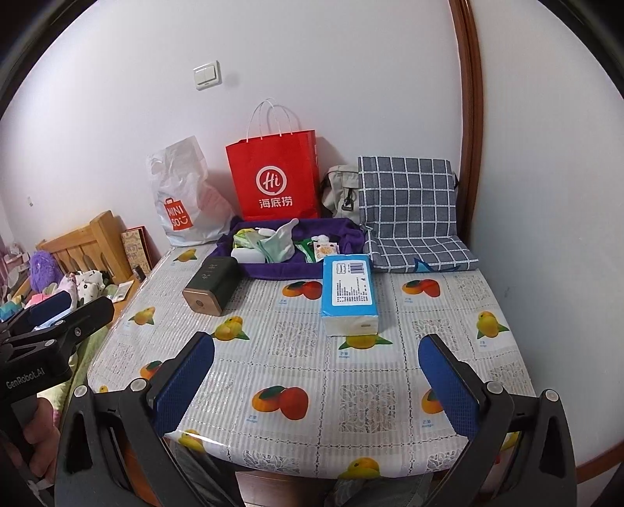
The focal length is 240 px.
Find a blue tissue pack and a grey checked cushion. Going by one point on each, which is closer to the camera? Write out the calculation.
Blue tissue pack: at (350, 312), depth ≈ 36.3 cm
Grey checked cushion: at (406, 196), depth ≈ 55.9 cm
Comparison: 36.3 < 55.9
Answer: blue tissue pack
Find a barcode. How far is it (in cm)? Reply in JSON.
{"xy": [356, 268], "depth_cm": 44.3}
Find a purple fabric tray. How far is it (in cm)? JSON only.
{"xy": [295, 268], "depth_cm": 50.9}
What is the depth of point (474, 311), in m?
0.392
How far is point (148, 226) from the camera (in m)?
0.861
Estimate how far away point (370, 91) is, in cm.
55.1
